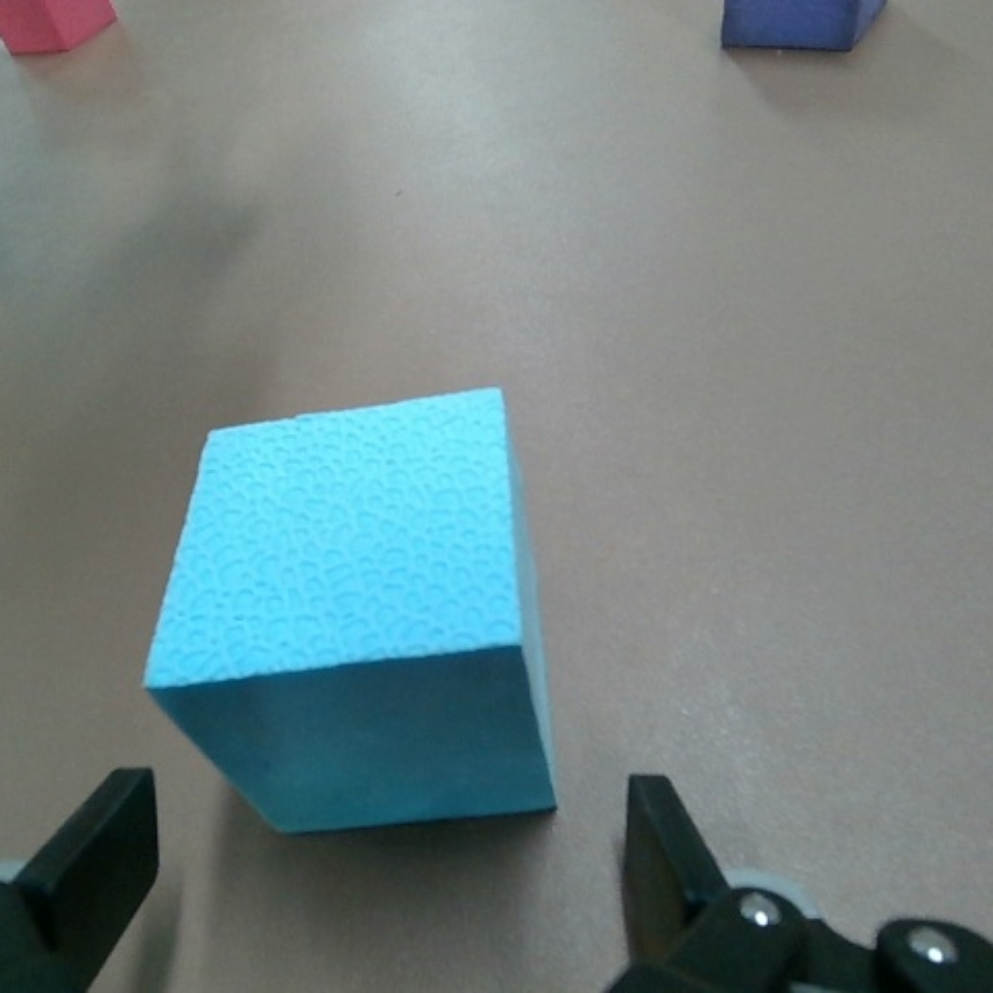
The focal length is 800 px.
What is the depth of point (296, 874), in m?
0.166
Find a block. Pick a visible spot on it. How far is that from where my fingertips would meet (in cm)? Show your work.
Where the fingertips would meet: pixel (399, 791), depth ≈ 16.4 cm
Block: pixel (348, 652), depth ≈ 12.4 cm
Ahead = object depth - fingertip depth = 12.4 - 16.4 = -4.0 cm
Right of the fingertips ≈ -0.5 cm
Down from the fingertips ≈ -3.6 cm
Distance = √(ahead² + right² + down²) = √((-4.0)² + (-0.5)² + (-3.6)²) = 5.4 cm
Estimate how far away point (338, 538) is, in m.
0.140
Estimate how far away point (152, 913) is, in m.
0.166
